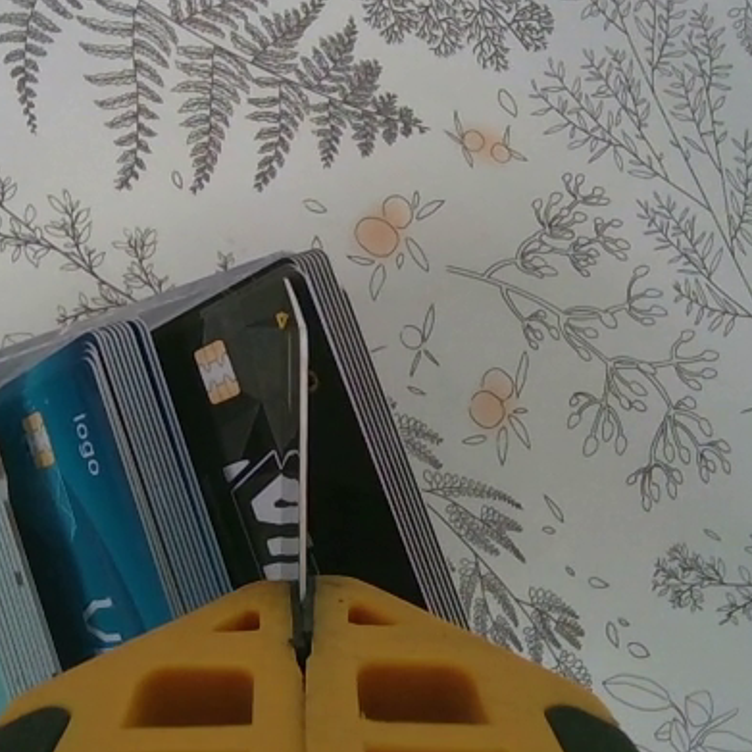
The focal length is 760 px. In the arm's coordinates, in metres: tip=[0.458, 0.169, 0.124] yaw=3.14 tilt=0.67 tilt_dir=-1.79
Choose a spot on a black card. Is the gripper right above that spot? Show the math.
Black card: pixel (231, 443)
Spot straight below the gripper: (262, 580)
Error right in the picture ≈ -0.006 m
Error up in the picture ≈ 0.025 m
Picture right, in the arm's axes = (cos(yaw), sin(yaw)) = (cos(3.14), sin(3.14)) = (-1.000, 0.002)
Picture up, in the arm's axes = (-sin(yaw), cos(yaw)) = (-0.002, -1.000)
Move = error right × picture right + error up × picture up = -0.006 × (-1.000, 0.002) + 0.025 × (-0.002, -1.000) = (0.006, -0.025) m
Goal = tip + move = (0.458, 0.169) + (0.006, -0.025) = (0.464, 0.144) m
Length of the move = √(0.006² + (-0.025)²) = 0.026 m
Lined up (within 0.02 m)? 0.026 ≥ 0.02, so no
